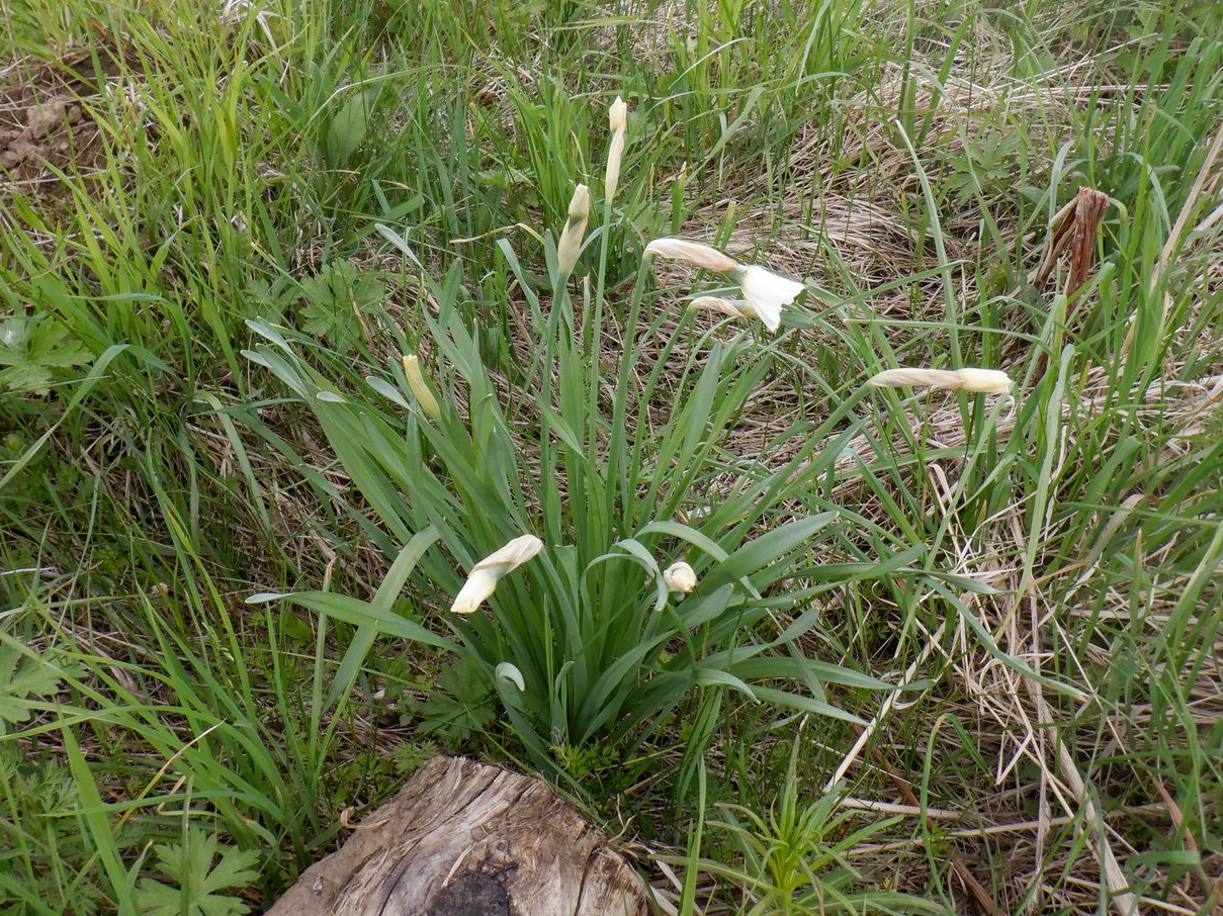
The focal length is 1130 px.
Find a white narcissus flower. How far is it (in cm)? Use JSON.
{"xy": [945, 380], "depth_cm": 50.5}
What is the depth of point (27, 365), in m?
0.68
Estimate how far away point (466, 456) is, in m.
0.56
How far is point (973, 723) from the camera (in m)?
0.62
